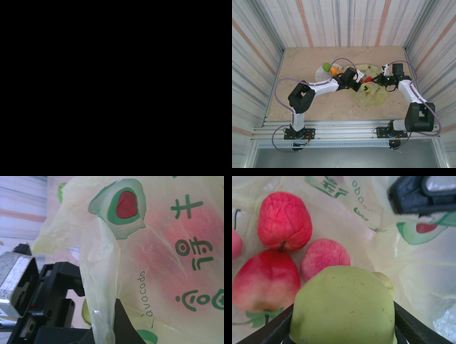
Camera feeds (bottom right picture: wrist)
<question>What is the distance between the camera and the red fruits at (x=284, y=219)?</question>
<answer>14.1 centimetres</answer>
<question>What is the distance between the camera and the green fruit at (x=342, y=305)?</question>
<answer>7.1 centimetres</answer>
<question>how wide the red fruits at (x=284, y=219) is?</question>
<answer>5.6 centimetres</answer>
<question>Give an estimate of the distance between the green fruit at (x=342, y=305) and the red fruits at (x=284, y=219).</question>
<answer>11.3 centimetres</answer>
